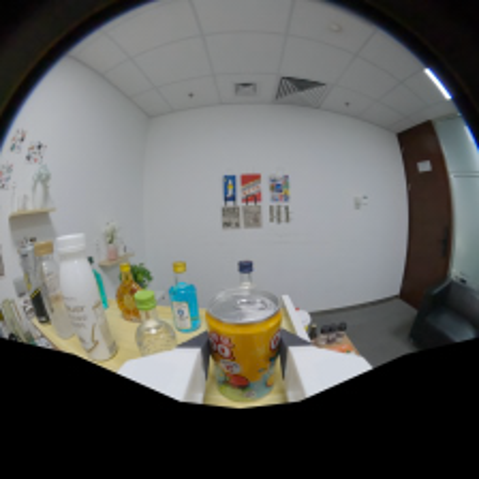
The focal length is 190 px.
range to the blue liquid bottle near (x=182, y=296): 22.3 cm
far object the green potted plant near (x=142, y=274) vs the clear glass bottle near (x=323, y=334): The green potted plant
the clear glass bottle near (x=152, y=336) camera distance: 12.6 cm
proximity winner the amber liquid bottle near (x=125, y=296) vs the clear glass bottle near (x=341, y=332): The amber liquid bottle
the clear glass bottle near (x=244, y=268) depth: 22.5 cm
